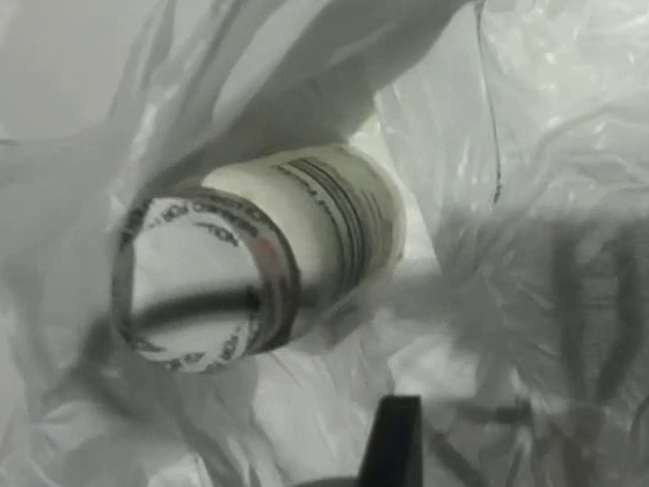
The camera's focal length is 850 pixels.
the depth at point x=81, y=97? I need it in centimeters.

29.2 centimeters

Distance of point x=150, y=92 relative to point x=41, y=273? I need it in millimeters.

48 millimeters

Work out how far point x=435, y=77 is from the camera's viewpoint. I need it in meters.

0.238 meters

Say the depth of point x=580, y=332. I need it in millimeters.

238 millimeters

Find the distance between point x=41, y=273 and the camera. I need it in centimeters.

20.3 centimeters

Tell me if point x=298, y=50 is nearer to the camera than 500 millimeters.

yep

